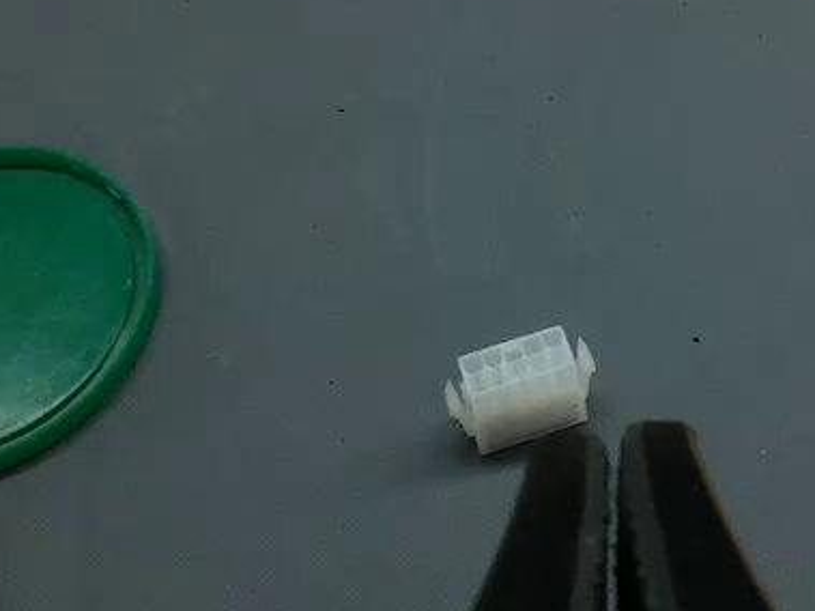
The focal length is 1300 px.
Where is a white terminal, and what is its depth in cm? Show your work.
Position in the image: (519, 390)
Edges: (449, 413), (594, 365)
Size in the image = √((594 - 449)² + (413 - 365)²) = 153 px
Physical size ≈ 3.1 cm
Depth = focal length × physical size / size in the image = 1300 × 3.1 / 153 = 26.3 cm
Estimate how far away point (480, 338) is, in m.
0.287
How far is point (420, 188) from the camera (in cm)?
31.3
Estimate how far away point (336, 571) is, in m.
0.258
